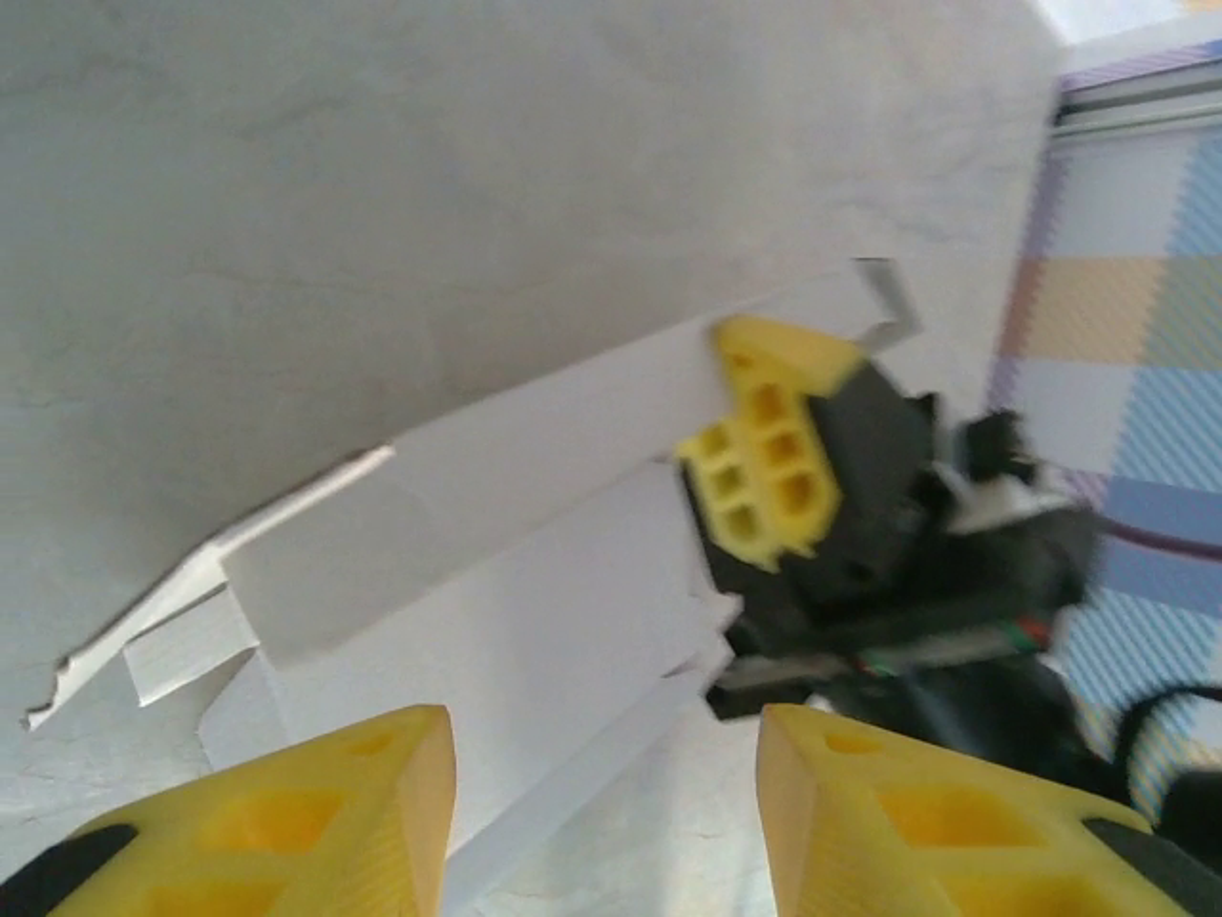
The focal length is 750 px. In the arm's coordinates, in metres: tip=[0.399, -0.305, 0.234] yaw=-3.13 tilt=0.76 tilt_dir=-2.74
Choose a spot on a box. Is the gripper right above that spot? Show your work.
Box: pixel (516, 593)
Spot straight below the gripper: (189, 480)
Gap right in the picture ≈ 0.126 m
Gap up in the picture ≈ -0.070 m
Picture right, in the arm's axes = (cos(yaw), sin(yaw)) = (cos(-3.13), sin(-3.13)) = (-1.000, -0.012)
Picture up, in the arm's axes = (-sin(yaw), cos(yaw)) = (0.012, -1.000)
Move = gap right × picture right + gap up × picture up = 0.126 × (-1.000, -0.012) + (-0.070) × (0.012, -1.000) = (-0.127, 0.068) m
Target = tip + move = (0.399, -0.305) + (-0.127, 0.068) = (0.272, -0.237) m
Distance to move = √((-0.127)² + 0.068²) = 0.144 m
Lined up (within 0.02 m)? 0.144 ≥ 0.02, so no
